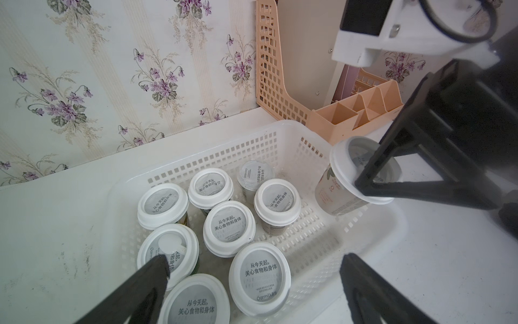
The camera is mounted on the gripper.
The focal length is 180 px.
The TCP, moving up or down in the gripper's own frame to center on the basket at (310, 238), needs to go 16.8 cm down.
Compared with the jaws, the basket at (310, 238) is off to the right.
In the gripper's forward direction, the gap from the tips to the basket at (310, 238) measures 16.2 cm.
